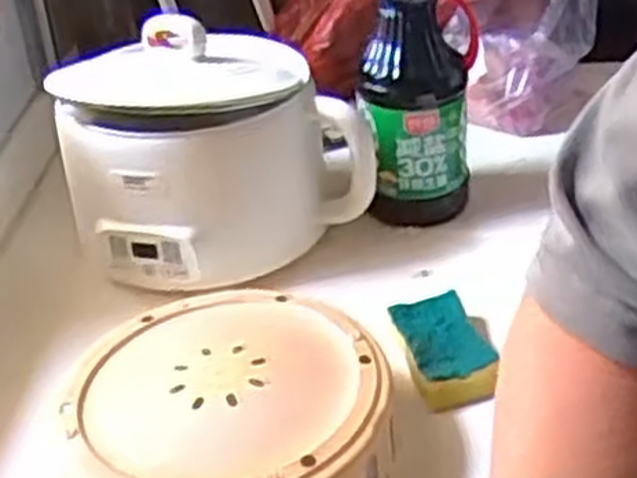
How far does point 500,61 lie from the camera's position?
3.311 ft

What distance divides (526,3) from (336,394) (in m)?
0.607

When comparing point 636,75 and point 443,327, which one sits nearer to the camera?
point 636,75

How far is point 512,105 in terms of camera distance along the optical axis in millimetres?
997

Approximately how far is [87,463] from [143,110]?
266mm

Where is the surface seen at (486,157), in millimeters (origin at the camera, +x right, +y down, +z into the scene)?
(174, -84, 1008)

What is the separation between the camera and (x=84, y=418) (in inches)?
24.39

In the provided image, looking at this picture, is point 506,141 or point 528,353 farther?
point 506,141

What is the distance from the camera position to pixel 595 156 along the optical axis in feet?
1.212

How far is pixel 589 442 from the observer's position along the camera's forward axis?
35.6 cm

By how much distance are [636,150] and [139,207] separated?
0.505 m

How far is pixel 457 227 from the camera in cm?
87.8

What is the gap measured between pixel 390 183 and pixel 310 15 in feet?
0.910

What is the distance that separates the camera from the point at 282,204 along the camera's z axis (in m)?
0.824

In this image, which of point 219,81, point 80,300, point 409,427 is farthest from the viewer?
point 80,300

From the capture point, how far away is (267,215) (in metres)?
0.816

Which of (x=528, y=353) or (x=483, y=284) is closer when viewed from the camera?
(x=528, y=353)

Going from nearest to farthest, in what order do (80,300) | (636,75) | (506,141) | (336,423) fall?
1. (636,75)
2. (336,423)
3. (80,300)
4. (506,141)

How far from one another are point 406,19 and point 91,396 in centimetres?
37.5

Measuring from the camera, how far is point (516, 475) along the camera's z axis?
14.64 inches

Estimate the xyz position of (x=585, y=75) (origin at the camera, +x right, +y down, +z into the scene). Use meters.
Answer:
(0.295, -0.181, 1.064)

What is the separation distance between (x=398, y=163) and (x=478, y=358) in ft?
0.720

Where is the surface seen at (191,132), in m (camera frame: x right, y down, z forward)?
(-0.093, -0.079, 0.749)
